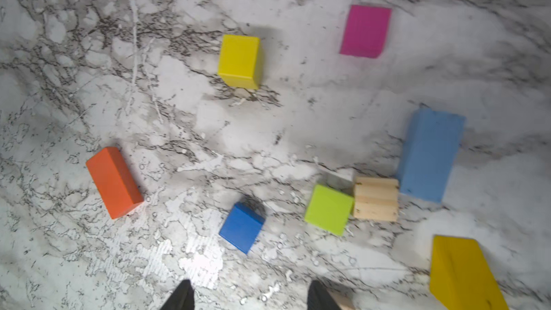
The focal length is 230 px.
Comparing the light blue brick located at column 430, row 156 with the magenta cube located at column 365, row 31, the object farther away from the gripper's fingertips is the magenta cube.
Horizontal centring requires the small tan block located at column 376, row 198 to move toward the left.
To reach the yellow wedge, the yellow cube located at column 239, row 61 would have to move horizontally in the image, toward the right.
